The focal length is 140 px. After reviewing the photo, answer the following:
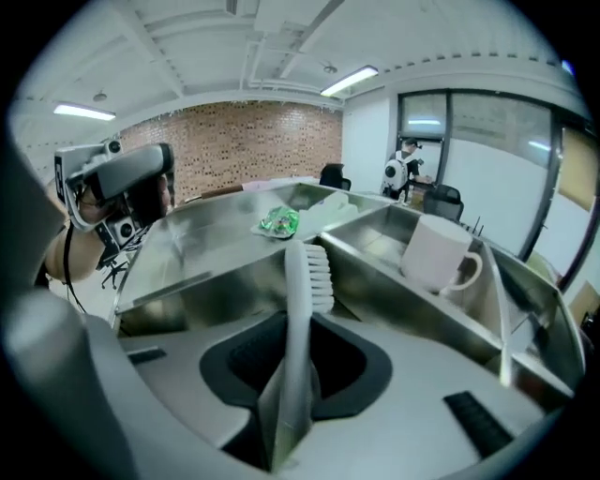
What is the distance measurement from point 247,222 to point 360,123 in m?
3.43

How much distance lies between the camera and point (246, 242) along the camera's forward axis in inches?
12.44

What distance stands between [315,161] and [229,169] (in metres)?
2.00

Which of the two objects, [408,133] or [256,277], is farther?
[408,133]

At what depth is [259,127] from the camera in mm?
2430

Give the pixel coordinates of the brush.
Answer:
[307, 273]

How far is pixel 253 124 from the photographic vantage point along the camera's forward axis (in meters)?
2.36

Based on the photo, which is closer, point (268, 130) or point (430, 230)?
point (430, 230)

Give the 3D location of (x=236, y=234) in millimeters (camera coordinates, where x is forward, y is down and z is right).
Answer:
(346, -11, -159)

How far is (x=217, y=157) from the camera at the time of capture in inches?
97.61

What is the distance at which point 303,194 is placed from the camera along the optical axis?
1.729 ft

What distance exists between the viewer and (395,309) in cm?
11.0

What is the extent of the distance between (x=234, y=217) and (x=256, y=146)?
2982mm

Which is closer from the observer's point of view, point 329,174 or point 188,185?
point 329,174

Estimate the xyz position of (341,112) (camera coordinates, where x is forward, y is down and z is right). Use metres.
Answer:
(2.689, -3.087, 1.034)

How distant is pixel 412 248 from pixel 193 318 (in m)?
0.29

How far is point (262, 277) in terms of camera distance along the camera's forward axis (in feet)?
0.47

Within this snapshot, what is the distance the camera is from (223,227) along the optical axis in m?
0.39
